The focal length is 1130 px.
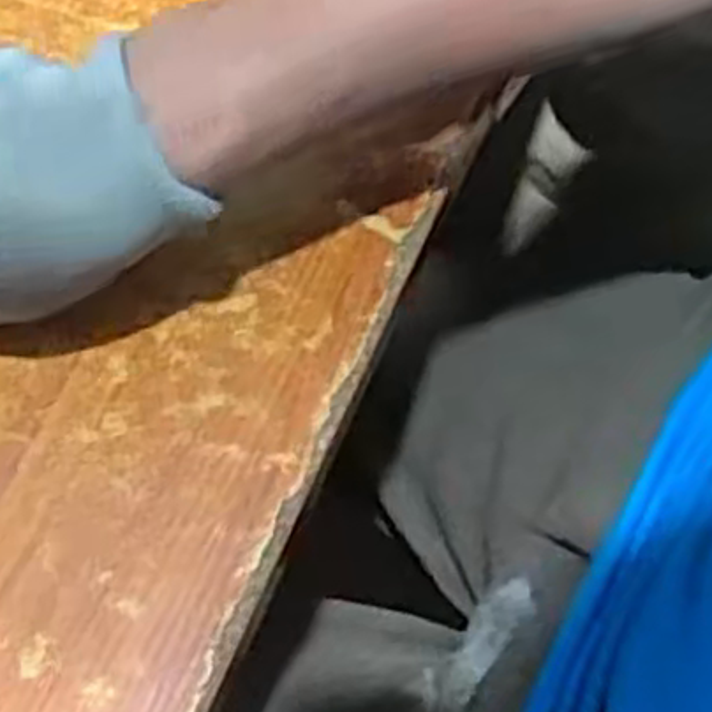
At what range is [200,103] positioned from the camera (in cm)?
32.4

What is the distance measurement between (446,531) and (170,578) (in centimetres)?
23.8

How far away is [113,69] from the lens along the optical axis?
325mm

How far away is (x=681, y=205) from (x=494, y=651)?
0.905 feet

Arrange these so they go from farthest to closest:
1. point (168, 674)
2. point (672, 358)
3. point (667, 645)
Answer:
point (672, 358) > point (667, 645) > point (168, 674)

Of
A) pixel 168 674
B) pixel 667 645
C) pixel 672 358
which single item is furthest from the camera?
pixel 672 358

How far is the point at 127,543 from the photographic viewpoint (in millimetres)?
348

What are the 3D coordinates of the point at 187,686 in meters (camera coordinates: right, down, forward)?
(-0.050, 0.099, 0.329)

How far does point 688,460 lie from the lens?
0.442 metres

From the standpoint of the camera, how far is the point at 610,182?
2.037 feet

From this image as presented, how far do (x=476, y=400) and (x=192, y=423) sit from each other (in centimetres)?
22.0

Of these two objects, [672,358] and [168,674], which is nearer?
[168,674]

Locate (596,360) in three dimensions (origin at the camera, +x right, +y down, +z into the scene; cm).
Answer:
(11.0, 0.3, 55.3)

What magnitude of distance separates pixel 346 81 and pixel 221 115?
0.038 m

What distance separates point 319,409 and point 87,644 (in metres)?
0.106

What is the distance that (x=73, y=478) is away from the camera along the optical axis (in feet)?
1.174

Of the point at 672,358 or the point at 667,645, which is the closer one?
the point at 667,645

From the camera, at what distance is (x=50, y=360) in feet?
1.228

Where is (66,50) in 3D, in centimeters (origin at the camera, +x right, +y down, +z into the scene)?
(-11.3, -11.9, 43.6)

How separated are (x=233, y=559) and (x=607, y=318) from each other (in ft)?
0.871

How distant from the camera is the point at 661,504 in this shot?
17.23 inches

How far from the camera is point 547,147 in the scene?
2.094 ft
